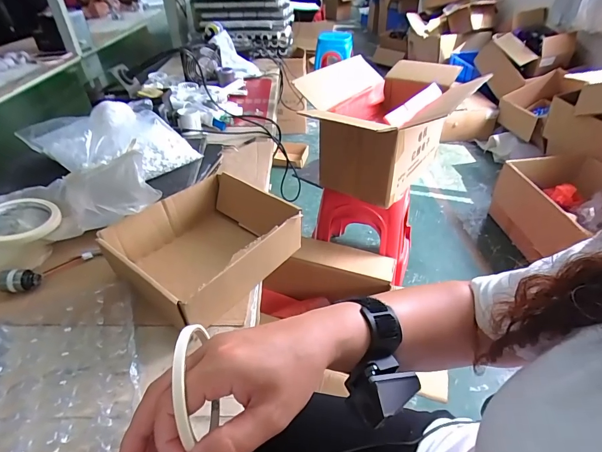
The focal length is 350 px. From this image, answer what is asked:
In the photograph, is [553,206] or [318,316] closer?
[318,316]

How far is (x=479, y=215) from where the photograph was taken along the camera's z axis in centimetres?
170.4

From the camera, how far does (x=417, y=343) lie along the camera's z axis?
0.309 meters

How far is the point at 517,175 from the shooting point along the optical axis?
1476 mm

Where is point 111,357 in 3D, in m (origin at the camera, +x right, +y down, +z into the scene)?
(-0.206, 0.143, 0.381)

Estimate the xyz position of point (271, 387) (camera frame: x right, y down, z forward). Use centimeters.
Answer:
(-1.8, 9.9, 21.4)

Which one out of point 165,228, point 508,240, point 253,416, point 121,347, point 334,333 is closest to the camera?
point 253,416

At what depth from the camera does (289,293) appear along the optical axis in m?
1.211

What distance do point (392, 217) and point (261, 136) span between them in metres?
0.545

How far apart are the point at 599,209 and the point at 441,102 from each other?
913mm

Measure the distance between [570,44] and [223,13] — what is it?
2.029 metres

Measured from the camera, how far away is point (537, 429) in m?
0.202

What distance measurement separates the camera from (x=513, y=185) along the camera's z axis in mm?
1509

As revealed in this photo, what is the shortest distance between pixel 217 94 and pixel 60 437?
885mm

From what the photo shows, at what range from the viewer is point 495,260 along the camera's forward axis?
4.650 feet

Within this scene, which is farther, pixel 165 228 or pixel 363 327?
pixel 165 228

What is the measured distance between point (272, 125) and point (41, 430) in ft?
2.431

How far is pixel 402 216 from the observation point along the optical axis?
3.928ft

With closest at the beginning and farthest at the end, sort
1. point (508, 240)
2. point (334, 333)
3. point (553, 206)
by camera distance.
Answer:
1. point (334, 333)
2. point (553, 206)
3. point (508, 240)

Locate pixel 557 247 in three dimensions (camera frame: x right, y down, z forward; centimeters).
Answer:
(107.0, 8.7, 145.0)

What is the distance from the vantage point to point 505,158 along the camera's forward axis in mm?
1986

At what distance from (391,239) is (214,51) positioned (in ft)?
2.742

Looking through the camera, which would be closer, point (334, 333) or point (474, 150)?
point (334, 333)
